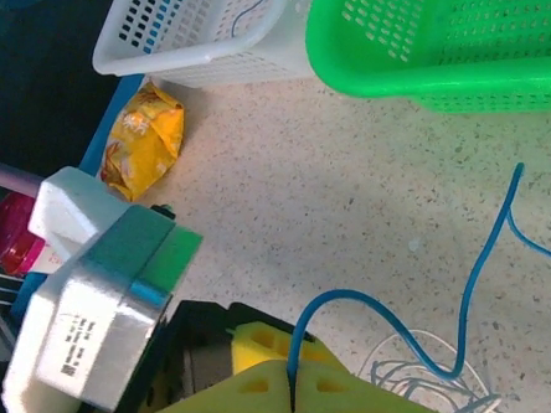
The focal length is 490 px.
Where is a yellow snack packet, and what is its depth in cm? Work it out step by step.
Location: (143, 145)
Opposite edges: (114, 186), (173, 98)
Span in pixels = √((173 − 114)² + (186 − 98)²) = 106 px
Real span ≈ 11.4 cm
Distance from the camera = focal length × real span / span in pixels = 490 × 11.4 / 106 = 52.7 cm
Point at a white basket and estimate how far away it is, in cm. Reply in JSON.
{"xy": [209, 9], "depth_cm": 56.0}
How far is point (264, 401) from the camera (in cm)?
7.4
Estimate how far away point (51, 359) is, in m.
0.12
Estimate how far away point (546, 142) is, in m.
0.29
